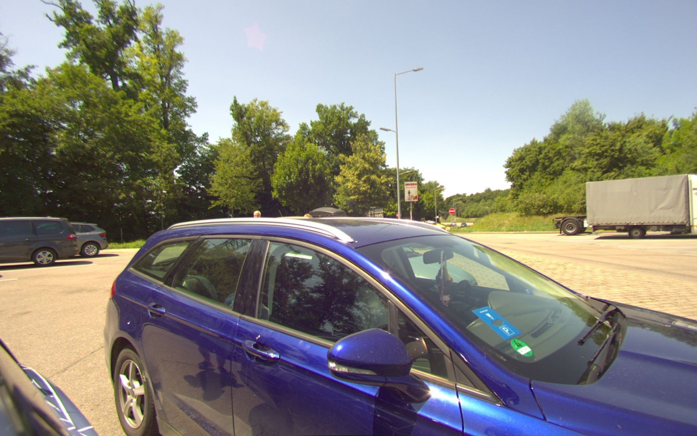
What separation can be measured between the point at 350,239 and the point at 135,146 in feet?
98.3

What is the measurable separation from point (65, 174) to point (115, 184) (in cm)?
292

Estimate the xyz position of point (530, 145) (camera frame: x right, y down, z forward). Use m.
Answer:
(24.87, -9.17, 48.07)

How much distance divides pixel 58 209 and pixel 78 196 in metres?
1.54

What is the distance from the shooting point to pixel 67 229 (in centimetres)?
1334

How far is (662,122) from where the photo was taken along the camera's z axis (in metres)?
38.1

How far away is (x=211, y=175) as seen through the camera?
128 ft

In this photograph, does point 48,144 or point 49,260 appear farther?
point 48,144

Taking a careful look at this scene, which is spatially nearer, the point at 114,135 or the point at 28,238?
the point at 28,238

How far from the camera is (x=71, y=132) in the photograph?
79.9 ft

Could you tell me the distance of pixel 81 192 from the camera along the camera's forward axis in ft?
79.9

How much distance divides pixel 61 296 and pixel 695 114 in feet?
164

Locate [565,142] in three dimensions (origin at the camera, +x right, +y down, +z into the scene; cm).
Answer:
(2622, -854, 4275)

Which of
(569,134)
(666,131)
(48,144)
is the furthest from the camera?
(569,134)

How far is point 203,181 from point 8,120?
17.1 m

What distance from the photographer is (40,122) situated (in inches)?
997

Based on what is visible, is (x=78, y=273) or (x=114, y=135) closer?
(x=78, y=273)

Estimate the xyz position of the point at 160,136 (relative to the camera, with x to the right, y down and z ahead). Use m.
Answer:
(-15.82, -6.78, 31.36)

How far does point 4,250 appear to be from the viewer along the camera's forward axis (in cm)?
1196

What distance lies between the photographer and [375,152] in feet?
80.3

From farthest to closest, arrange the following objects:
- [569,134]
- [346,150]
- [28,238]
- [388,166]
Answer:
[346,150] > [569,134] > [388,166] > [28,238]

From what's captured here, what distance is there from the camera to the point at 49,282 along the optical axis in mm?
9504

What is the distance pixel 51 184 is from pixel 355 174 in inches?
803
